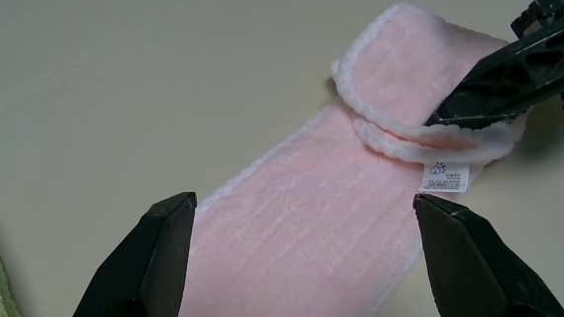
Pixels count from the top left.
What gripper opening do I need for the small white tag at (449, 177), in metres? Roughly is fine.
Close to 0.03 m.
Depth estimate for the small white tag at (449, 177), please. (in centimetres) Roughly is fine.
It's 23 cm away.
